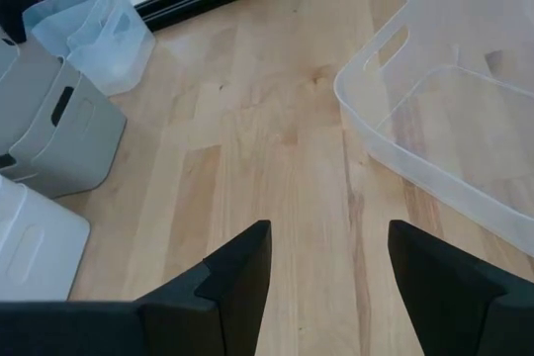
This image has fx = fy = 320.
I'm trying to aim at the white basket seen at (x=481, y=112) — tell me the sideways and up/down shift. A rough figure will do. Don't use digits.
Fifteen centimetres right, two centimetres up
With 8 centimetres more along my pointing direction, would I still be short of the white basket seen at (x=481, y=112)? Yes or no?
Yes
